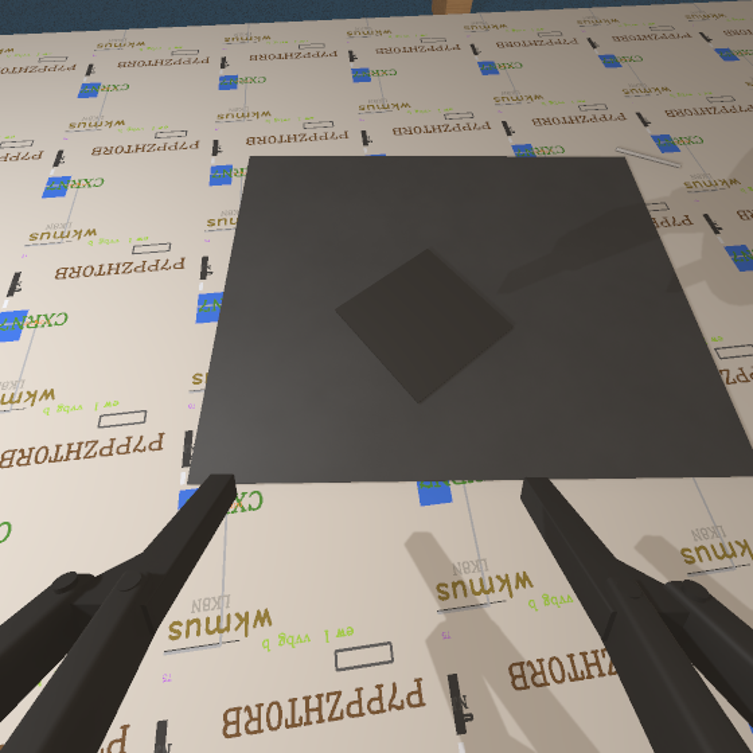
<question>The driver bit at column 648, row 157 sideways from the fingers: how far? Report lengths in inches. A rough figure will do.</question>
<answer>Right: 11 in.</answer>
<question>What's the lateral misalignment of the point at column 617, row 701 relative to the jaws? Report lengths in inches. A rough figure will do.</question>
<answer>Right: 5 in.</answer>
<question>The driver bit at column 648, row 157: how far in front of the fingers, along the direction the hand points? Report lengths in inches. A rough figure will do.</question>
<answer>12 in.</answer>
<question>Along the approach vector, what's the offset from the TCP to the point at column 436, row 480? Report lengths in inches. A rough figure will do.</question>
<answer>3 in.</answer>
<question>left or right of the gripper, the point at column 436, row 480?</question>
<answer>Right.</answer>
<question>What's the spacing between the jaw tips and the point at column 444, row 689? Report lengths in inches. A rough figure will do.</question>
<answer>6 in.</answer>
